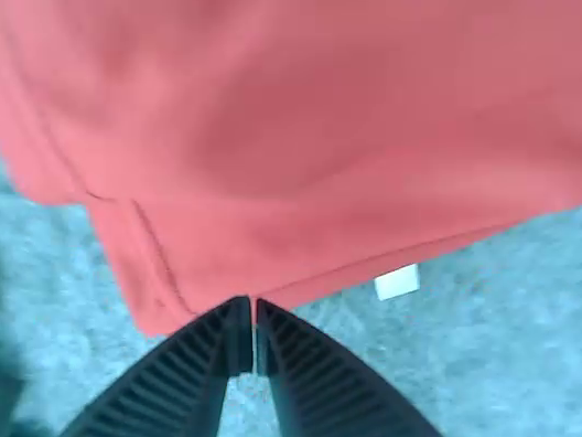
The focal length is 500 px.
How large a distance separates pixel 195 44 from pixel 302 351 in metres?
0.11

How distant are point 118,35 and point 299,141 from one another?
6.9 centimetres

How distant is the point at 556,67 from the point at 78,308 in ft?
0.61

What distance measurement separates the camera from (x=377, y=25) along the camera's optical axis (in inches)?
6.51

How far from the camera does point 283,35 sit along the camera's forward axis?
0.17m

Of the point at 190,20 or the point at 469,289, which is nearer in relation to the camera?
the point at 190,20

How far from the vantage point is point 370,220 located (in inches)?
7.04

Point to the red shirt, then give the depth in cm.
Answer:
(291, 128), 17.1 cm

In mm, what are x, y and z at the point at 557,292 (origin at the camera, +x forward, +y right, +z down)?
(187, 98, 28)

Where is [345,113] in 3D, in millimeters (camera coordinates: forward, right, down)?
(171, 19, -36)

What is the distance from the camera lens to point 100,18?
0.535 ft

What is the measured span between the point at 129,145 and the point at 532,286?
15.4 cm

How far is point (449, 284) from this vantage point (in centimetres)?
18.5

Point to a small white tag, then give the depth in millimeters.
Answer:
[397, 283], 185 millimeters

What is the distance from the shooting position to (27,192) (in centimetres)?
17.4

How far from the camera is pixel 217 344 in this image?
0.355ft

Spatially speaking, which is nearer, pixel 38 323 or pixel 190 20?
pixel 190 20

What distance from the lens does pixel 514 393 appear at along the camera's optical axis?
197mm
